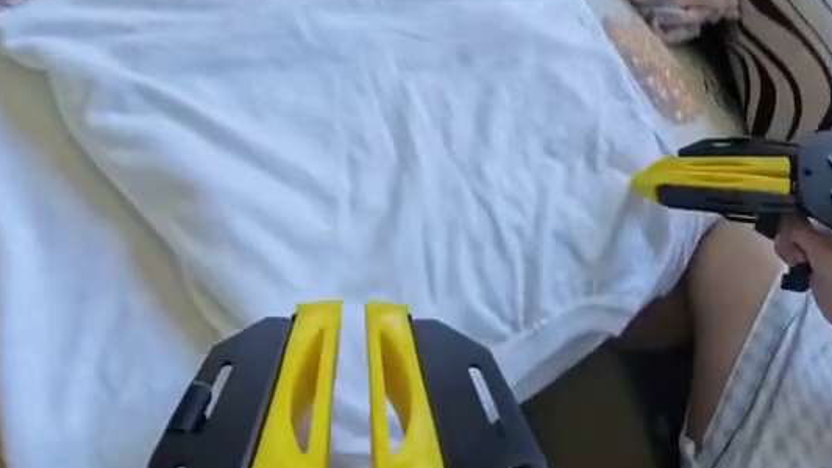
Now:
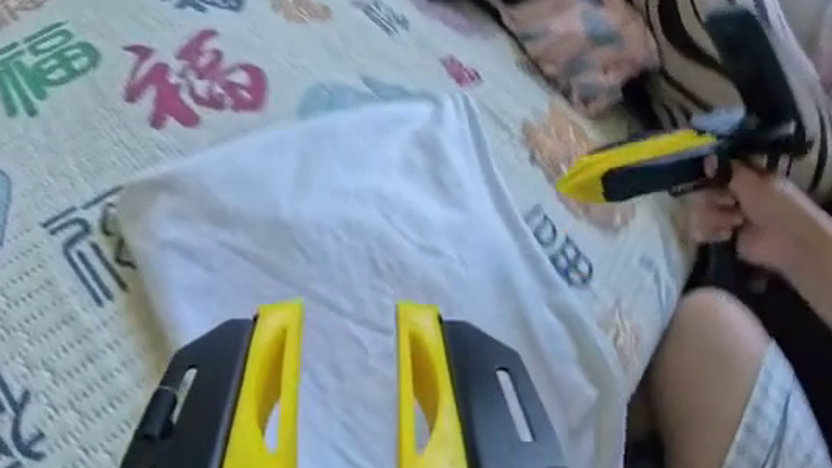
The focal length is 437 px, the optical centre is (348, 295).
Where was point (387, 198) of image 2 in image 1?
[478, 11]
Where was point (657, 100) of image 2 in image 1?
[732, 48]
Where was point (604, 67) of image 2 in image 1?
[686, 5]
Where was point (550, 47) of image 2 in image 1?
out of view
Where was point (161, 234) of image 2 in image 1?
out of view
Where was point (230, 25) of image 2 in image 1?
out of view
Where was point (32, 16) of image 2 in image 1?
out of view
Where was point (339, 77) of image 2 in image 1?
out of view
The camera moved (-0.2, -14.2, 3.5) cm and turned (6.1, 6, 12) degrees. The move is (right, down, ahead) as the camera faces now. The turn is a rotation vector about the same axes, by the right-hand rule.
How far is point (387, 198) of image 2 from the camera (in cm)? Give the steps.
In image 1: (478, 11)
Lens distortion: too large to triangulate
Depth: about 29.5 cm
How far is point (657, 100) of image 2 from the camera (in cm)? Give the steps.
In image 1: (732, 48)
Lens distortion: too large to triangulate
Depth: about 50.7 cm
